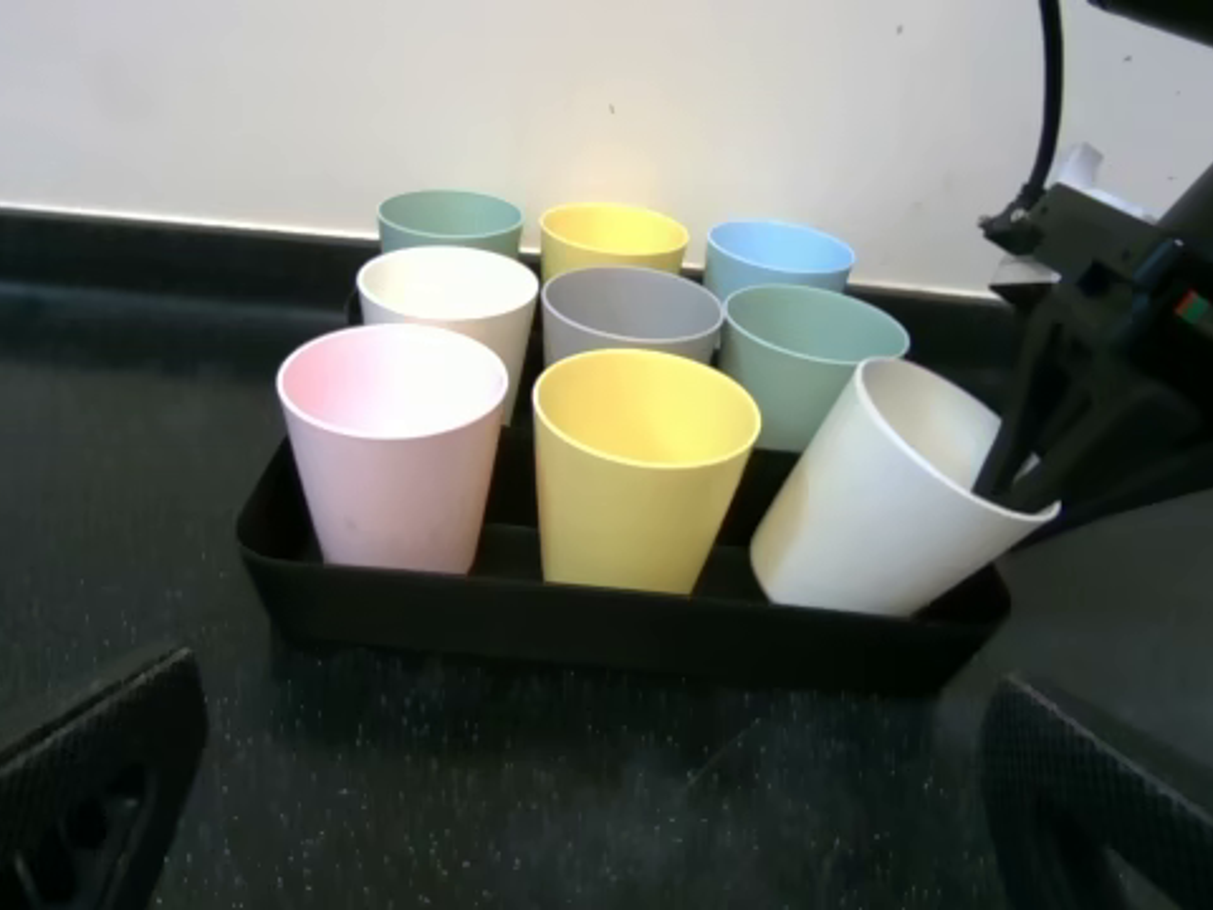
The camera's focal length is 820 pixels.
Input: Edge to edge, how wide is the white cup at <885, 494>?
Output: 0.064 metres
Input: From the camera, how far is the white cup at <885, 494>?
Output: 0.246 metres
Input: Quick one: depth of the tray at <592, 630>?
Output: 0.277 metres
